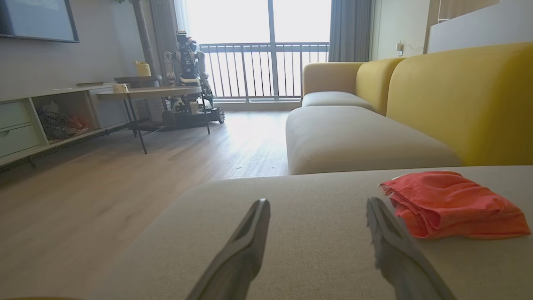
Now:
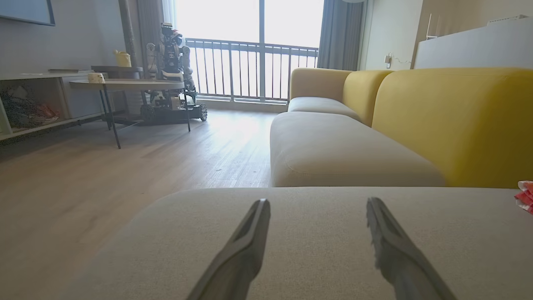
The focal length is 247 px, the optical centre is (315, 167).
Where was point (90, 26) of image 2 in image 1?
[111, 40]
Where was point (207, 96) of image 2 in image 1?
[224, 99]
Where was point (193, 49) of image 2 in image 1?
[207, 54]
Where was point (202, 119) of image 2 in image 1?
[220, 122]
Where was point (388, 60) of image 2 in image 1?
[399, 48]
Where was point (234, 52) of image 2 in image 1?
[246, 54]
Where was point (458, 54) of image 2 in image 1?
[472, 34]
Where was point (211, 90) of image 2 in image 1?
[226, 93]
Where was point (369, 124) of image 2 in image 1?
[384, 113]
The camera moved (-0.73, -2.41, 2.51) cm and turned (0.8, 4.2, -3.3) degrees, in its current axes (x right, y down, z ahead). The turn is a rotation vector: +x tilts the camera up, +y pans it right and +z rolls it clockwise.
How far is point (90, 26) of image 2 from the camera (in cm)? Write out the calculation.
Same point in image 1: (111, 40)
Lens distortion: too large to triangulate
Estimated depth ~ 242.3 cm
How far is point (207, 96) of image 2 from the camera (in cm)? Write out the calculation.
Same point in image 1: (224, 99)
Lens distortion: small
With the camera's turn undone = (224, 99) rotated by (-0.8, -4.2, 3.3) degrees = (207, 95)
Parallax in y = 95 - 96 = -1 px, too small to triangulate
Estimated depth ~ 388.6 cm
